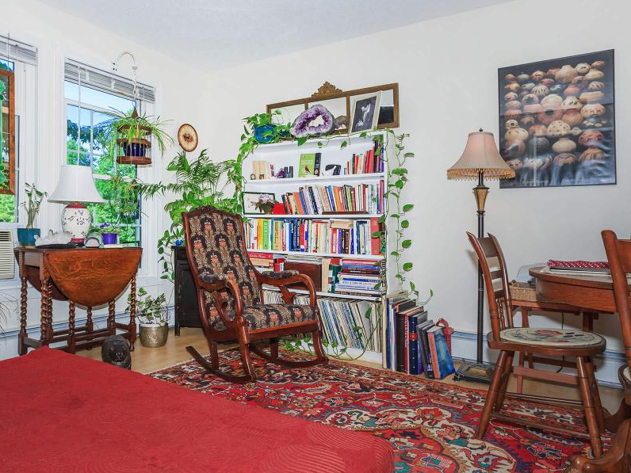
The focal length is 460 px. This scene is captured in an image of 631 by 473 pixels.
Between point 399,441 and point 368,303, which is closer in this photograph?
point 399,441

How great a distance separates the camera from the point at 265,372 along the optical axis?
2921 mm

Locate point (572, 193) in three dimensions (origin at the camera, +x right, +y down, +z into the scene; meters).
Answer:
(1.66, -0.27, 3.01)

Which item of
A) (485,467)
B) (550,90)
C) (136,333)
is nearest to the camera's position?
(485,467)

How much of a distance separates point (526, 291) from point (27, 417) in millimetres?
2352

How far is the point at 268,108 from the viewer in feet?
13.8

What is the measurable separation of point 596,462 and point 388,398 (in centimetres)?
109

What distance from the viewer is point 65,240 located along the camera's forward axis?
3099 millimetres

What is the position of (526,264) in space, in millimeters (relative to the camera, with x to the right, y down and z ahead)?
(1423, 190, 3127)

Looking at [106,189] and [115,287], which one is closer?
[115,287]

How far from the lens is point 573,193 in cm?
301

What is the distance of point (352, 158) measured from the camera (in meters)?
3.61

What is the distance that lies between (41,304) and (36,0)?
2.14 metres

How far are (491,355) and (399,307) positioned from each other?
0.75 meters

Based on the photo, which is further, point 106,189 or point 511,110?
point 106,189

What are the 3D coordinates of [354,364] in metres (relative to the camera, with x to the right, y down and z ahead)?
(0.27, 0.89, 3.20)

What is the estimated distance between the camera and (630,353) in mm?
1311

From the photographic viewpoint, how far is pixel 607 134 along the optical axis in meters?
2.90

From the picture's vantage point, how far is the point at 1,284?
10.2 feet

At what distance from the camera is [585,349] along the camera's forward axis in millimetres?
1786

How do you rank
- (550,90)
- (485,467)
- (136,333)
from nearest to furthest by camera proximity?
(485,467), (550,90), (136,333)

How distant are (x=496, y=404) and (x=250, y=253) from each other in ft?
7.72

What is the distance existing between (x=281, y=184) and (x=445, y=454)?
2574 millimetres
